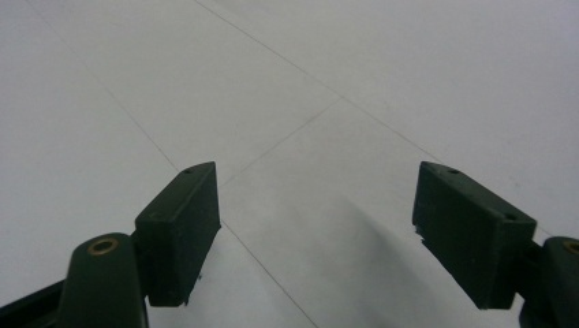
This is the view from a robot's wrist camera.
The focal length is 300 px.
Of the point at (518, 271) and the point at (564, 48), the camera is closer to the point at (518, 271).
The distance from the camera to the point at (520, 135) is 15.3 centimetres.
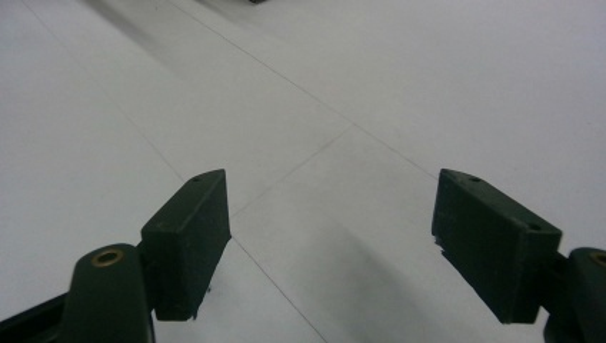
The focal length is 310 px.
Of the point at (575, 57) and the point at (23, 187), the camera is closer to the point at (23, 187).
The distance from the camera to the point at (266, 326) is 11.6 centimetres.
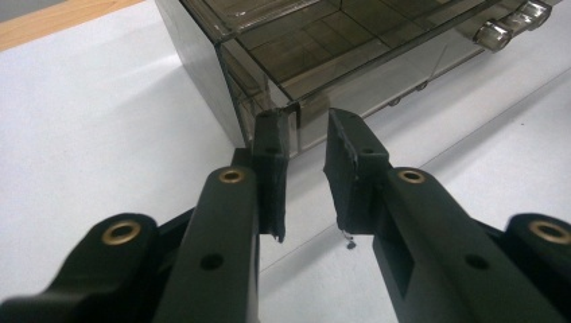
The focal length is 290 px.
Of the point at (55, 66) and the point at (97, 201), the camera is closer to the point at (97, 201).
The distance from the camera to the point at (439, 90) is 21.9 centimetres.
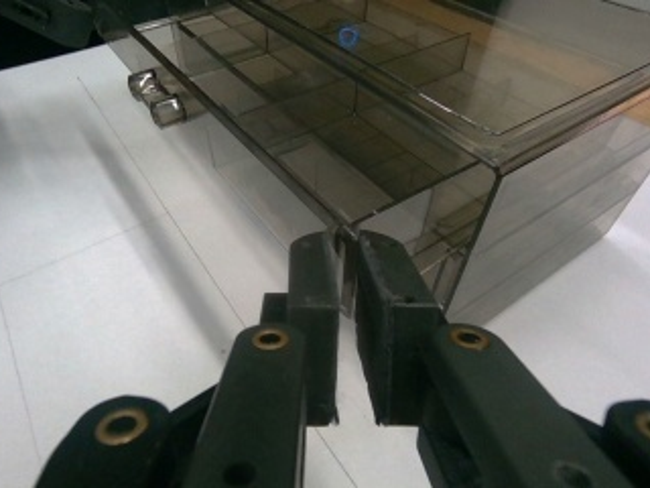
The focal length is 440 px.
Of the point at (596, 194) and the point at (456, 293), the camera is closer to the point at (456, 293).
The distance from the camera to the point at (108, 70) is 35.8 centimetres.
